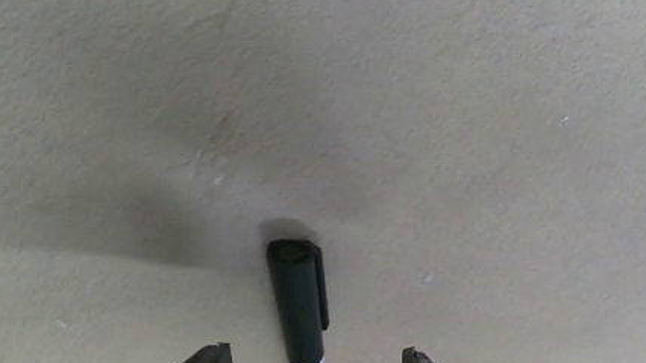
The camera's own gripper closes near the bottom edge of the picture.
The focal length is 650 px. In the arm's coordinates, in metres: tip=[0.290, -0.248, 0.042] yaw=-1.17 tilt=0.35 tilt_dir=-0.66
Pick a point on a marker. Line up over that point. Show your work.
Marker: at (296, 265)
Where the gripper would land: (286, 292)
Error right in the image ≈ 0.004 m
Error up in the image ≈ 0.008 m
Image right, in the arm's axes = (cos(yaw), sin(yaw)) = (cos(-1.17), sin(-1.17)) = (0.390, -0.921)
Image up, in the arm's axes = (-sin(yaw), cos(yaw)) = (0.921, 0.390)
Move = error right × image right + error up × image up = 0.004 × (0.390, -0.921) + 0.008 × (0.921, 0.390) = (0.009, -0.001) m
Target = tip + move = (0.290, -0.248) + (0.009, -0.001) = (0.299, -0.249) m
Length of the move = √(0.009² + (-0.001)²) = 0.009 m
Lined up already (within 0.02 m)? 0.009 < 0.02, so yes
